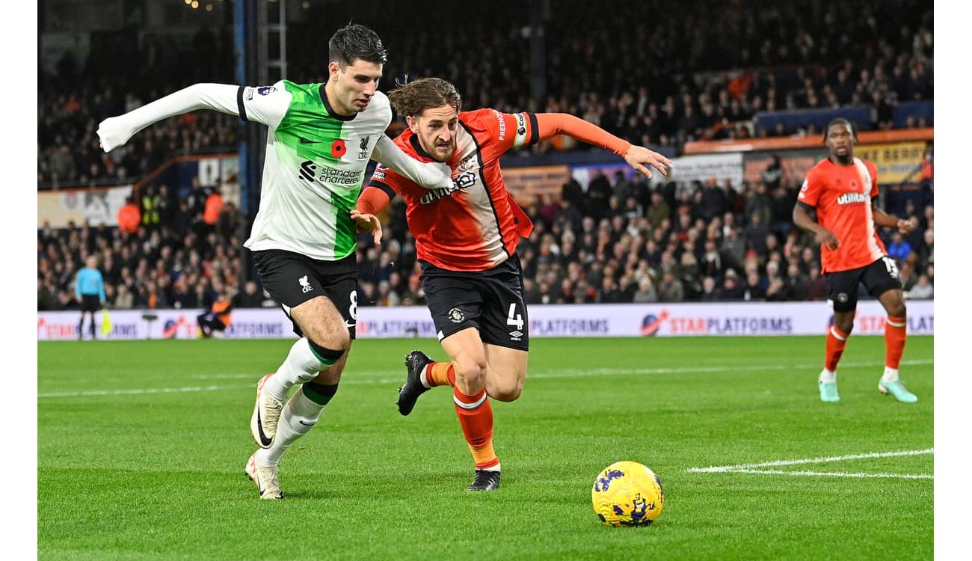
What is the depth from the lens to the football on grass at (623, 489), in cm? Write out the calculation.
Opposite edges: (591, 493), (663, 493)
True size across the line of sight ≈ 30.8 cm
Size in the image = 663 − 591 = 72 px
Focal length ≈ 1330 px
Depth = focal length × true size / size in the image = 1330 × 30.8 / 72 = 568.9 cm
